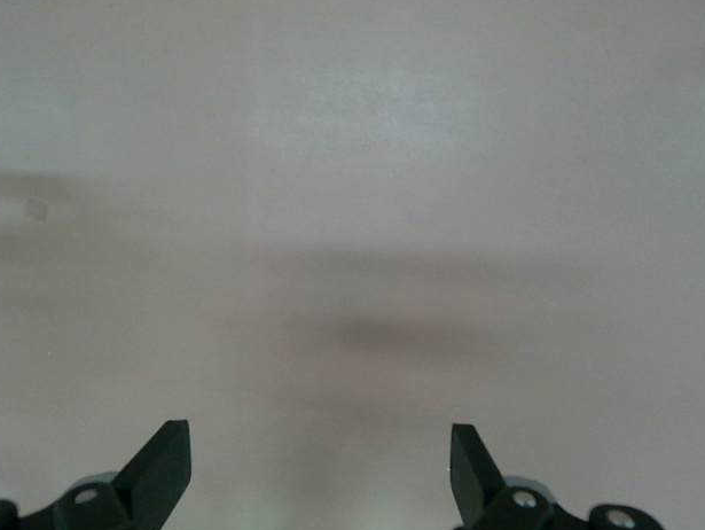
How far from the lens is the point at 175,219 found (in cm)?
54.7

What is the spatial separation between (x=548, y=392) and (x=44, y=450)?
697 millimetres

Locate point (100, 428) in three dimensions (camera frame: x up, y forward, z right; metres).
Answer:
(-0.228, 0.611, -0.352)

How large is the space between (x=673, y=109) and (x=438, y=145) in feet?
0.832

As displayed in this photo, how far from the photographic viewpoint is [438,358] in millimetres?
551

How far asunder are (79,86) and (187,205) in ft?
0.614

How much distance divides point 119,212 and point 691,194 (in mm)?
672

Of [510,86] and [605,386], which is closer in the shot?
[510,86]

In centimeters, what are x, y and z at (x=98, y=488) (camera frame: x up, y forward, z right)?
(-5.8, 11.4, -6.6)

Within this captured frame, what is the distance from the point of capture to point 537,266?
0.520 m

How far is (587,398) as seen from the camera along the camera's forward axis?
1.784 feet

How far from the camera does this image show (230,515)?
0.619 meters

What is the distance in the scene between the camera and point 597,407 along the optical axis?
545 mm

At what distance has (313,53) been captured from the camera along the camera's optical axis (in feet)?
1.634

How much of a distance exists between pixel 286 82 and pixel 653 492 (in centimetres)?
68.3

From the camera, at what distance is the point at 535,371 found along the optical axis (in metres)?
0.543

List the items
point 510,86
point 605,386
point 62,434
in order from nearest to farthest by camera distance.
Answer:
1. point 510,86
2. point 605,386
3. point 62,434

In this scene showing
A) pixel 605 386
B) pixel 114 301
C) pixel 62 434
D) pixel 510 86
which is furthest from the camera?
pixel 62 434

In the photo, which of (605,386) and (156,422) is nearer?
(605,386)

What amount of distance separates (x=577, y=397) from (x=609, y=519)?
0.513 meters

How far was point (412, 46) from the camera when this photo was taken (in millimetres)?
488

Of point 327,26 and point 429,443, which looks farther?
point 429,443

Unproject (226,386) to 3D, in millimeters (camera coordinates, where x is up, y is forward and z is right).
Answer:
(-160, 583, -166)
